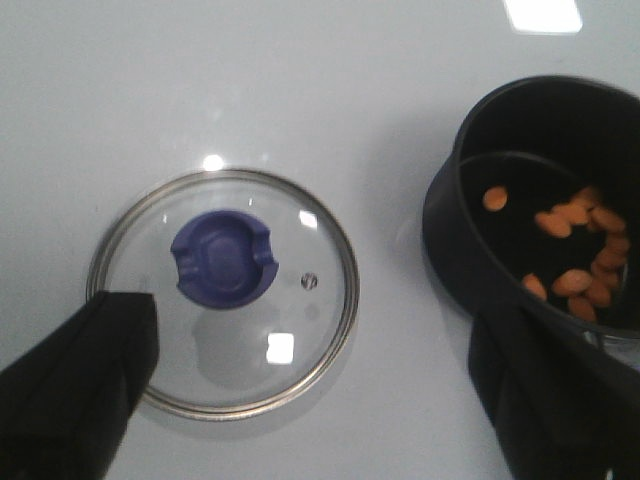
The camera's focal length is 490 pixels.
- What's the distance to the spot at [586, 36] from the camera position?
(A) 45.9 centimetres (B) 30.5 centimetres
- A
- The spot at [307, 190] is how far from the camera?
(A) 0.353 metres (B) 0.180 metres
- A
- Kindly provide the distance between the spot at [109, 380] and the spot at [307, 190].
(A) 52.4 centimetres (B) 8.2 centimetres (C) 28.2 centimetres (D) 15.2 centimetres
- C
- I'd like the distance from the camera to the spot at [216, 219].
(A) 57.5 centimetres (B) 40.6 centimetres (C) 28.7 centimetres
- C
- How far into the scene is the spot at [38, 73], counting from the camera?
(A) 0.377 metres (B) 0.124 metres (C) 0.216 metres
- A
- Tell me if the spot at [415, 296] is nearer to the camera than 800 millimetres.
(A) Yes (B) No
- A
